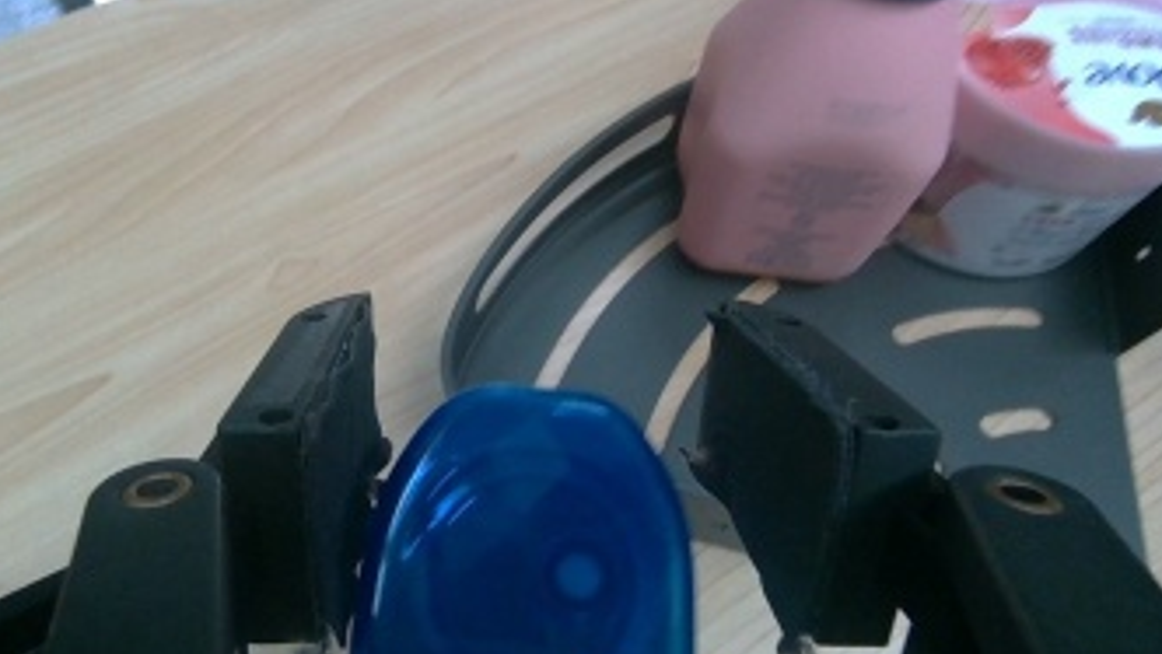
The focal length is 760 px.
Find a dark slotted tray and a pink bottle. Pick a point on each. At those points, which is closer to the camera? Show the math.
Dark slotted tray: at (579, 316), depth ≈ 27.4 cm
Pink bottle: at (813, 134), depth ≈ 21.3 cm
Comparison: 21.3 < 27.4
Answer: pink bottle
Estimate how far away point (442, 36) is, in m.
0.350
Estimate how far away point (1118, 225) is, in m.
0.273
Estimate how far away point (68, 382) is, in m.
0.265
